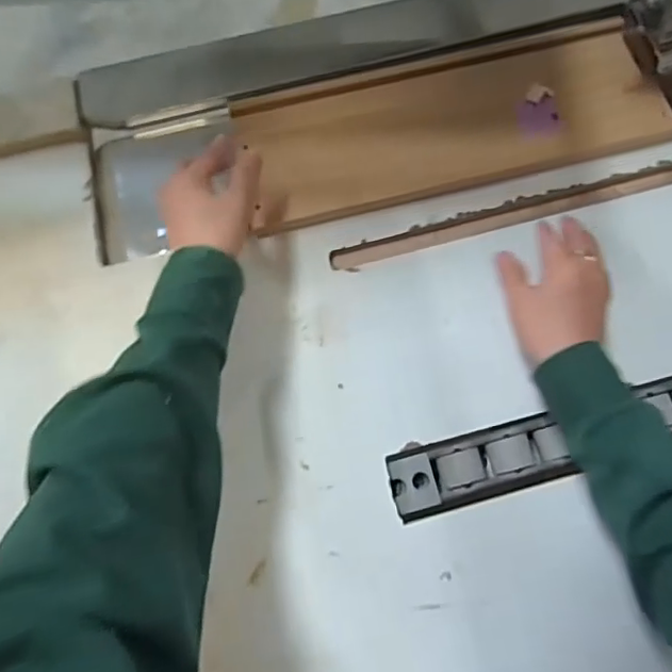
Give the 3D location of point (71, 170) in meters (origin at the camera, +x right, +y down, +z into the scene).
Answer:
(-0.249, -0.158, 0.567)

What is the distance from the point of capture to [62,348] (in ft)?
1.772

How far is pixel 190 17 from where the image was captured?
1822 mm

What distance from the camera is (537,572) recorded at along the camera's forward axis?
47.7cm

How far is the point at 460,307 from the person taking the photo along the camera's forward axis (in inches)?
19.98

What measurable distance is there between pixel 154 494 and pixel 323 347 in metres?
0.208

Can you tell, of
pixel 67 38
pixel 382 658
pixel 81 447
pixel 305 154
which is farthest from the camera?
pixel 67 38

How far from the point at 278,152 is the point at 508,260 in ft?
0.737

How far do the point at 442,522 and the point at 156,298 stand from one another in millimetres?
275

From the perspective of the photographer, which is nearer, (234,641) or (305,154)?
(234,641)

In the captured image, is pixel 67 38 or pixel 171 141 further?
pixel 67 38

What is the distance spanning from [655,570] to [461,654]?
16.2 cm

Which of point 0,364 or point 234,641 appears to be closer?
point 234,641

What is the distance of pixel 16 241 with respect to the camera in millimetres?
562

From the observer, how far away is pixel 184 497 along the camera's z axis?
0.371 m

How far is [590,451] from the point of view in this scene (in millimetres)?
408

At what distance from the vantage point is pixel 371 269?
0.528 metres

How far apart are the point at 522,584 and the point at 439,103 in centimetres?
40.6

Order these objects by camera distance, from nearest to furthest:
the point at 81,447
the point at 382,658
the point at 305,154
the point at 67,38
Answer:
the point at 81,447, the point at 382,658, the point at 305,154, the point at 67,38

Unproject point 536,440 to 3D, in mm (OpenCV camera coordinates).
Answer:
(166, 84, 504)

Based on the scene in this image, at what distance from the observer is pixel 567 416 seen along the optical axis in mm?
425

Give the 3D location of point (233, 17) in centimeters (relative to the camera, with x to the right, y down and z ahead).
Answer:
(-32.8, -102.0, 182.9)

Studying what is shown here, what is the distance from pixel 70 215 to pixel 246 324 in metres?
0.201
